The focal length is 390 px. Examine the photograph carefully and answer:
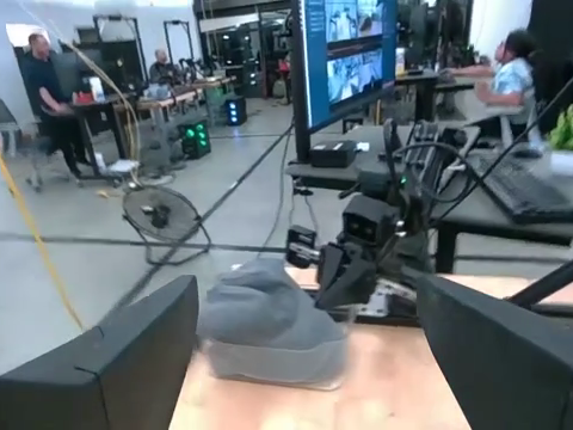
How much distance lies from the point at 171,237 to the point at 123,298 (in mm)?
545

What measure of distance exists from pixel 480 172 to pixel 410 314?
2.017 feet

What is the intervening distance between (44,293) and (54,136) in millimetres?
2475

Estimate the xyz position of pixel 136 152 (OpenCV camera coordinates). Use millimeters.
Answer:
(-1780, -743, 4499)

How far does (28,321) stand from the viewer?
2214 mm

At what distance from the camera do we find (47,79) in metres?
3.900

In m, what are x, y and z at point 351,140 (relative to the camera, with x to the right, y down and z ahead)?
(0.199, -0.230, 1.206)

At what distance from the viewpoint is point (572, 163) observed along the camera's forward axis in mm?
1082

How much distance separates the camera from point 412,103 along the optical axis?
3214 millimetres

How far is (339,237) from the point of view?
0.494 m

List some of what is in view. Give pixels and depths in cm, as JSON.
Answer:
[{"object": "grey hat", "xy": [264, 323], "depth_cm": 58.1}]

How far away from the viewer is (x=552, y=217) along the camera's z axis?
865 millimetres

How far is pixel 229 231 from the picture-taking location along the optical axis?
122.40 inches

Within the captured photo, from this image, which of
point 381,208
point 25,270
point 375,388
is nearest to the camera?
point 381,208

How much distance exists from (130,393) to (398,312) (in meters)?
0.705

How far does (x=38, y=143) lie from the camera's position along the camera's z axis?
422.6 cm

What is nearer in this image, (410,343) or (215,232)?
(410,343)

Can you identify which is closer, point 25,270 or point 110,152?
point 25,270
